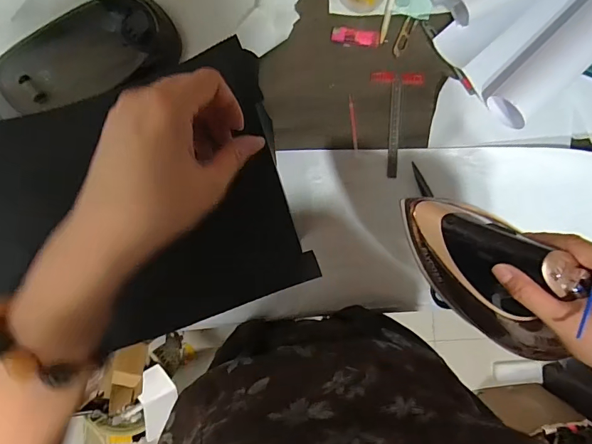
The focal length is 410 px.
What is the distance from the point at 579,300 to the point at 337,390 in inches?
7.80

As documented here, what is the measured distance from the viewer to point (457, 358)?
135.6 centimetres

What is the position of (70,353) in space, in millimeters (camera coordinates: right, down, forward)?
(-123, 71, 221)

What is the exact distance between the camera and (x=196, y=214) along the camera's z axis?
241 mm

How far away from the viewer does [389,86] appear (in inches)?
25.85

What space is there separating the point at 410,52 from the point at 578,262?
45.6cm

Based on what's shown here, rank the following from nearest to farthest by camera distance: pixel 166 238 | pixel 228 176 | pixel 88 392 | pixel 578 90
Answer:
pixel 166 238, pixel 228 176, pixel 578 90, pixel 88 392

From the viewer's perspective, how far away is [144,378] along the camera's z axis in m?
1.04

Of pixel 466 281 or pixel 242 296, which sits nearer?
pixel 242 296

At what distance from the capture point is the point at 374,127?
65.8cm

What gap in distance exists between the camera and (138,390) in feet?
3.35

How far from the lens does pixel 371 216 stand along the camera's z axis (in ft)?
2.14

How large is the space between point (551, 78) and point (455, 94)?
0.14 m

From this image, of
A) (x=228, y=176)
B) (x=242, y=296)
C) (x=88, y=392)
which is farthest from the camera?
(x=88, y=392)

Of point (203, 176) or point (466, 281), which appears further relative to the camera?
point (466, 281)

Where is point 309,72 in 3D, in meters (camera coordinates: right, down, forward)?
(0.021, -0.240, 0.652)

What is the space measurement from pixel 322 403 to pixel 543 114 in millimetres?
580

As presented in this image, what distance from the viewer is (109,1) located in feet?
2.00

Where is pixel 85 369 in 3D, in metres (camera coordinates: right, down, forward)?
(-0.121, 0.084, 0.233)

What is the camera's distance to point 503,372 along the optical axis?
53.00 inches

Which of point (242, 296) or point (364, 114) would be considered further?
point (364, 114)

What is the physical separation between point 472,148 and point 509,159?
0.333ft

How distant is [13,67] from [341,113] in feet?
1.59
